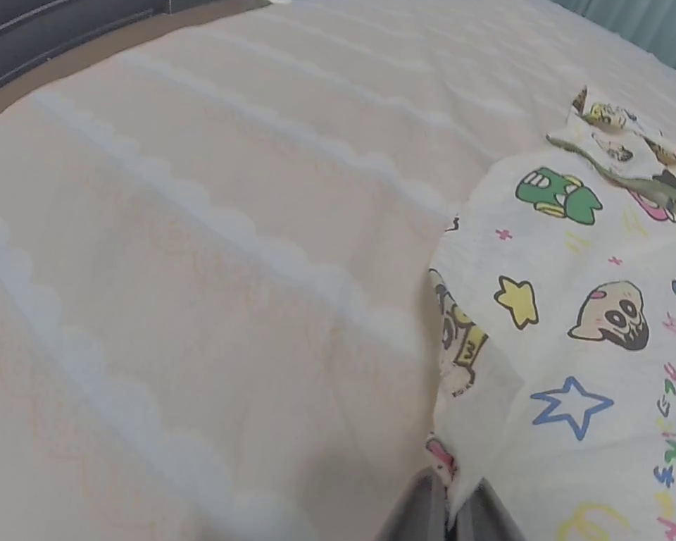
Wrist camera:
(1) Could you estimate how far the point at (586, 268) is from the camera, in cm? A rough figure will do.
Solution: It's 14 centimetres away.
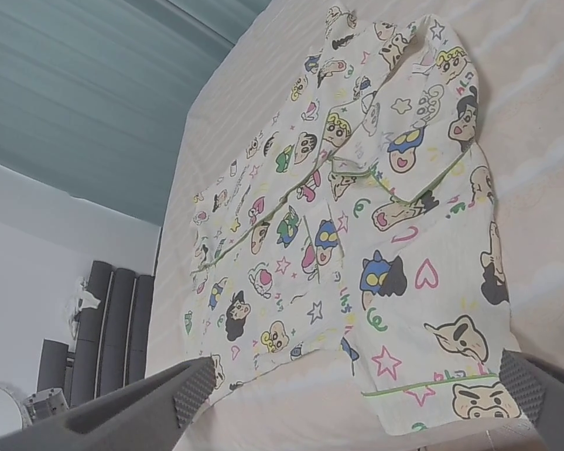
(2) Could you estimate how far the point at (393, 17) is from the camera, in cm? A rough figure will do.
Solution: It's 37 centimetres away.
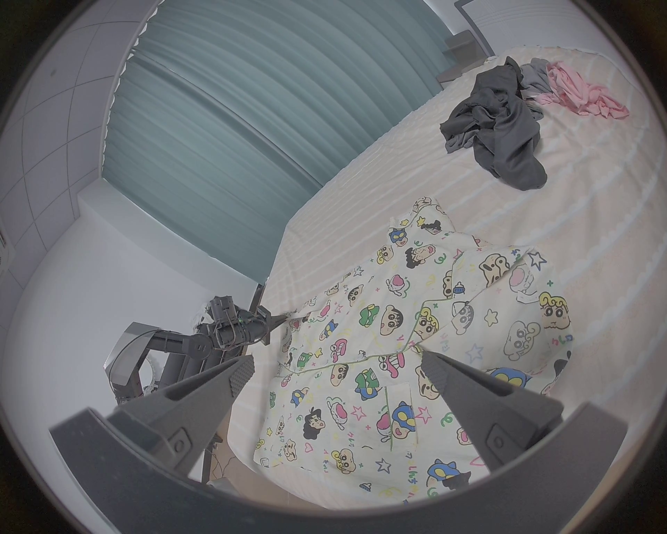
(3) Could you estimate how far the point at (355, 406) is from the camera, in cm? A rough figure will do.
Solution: It's 25 centimetres away.
